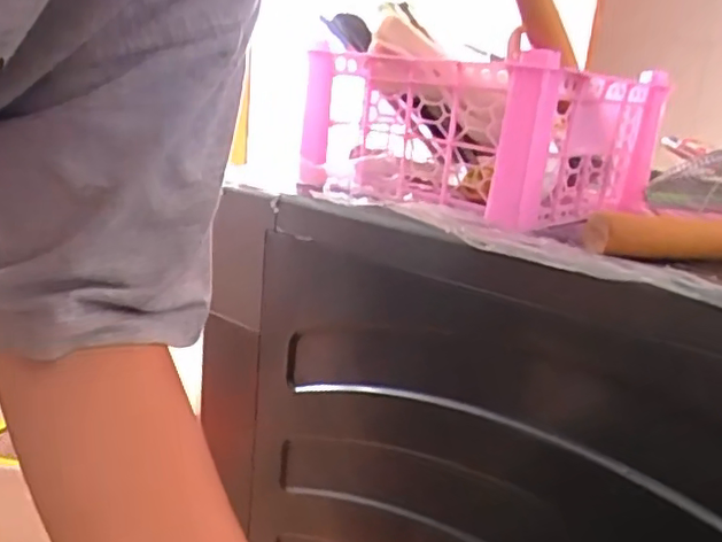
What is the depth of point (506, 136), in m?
0.49
